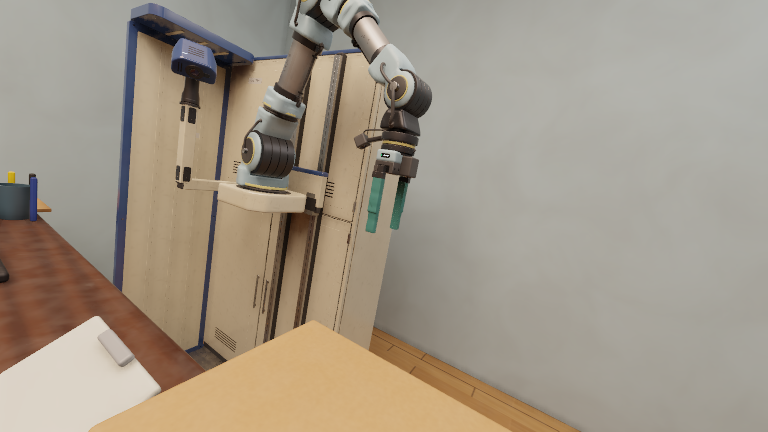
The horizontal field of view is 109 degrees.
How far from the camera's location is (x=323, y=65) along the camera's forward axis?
35.01 inches

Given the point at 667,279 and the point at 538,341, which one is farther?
the point at 538,341

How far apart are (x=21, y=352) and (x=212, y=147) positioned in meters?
0.911

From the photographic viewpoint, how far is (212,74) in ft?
2.466

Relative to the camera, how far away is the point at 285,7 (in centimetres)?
239.1

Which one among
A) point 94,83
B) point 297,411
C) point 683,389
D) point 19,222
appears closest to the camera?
point 297,411

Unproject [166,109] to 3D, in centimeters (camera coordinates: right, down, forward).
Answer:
(-77.5, -38.0, 98.4)

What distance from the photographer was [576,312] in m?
1.432

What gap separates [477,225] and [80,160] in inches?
91.34

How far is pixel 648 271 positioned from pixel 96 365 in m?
1.827

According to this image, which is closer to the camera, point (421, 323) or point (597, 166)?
point (597, 166)

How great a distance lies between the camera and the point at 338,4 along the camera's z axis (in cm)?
55.8

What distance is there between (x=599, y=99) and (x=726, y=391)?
1.391 metres

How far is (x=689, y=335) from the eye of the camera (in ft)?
4.020

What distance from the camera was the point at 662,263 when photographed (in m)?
1.264

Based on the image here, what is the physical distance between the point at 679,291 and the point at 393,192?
1.378 meters

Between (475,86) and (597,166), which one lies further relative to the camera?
(475,86)

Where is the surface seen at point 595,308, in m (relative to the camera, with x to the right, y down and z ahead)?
(1.066, 0.466, 1.392)

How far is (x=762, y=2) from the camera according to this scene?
1.099 metres

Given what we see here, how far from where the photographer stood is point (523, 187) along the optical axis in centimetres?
154.1

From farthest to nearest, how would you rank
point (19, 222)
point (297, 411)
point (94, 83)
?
point (94, 83) > point (19, 222) > point (297, 411)

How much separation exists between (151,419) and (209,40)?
1.089 metres

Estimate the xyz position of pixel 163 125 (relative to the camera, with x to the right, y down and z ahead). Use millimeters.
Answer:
(-788, -324, 987)
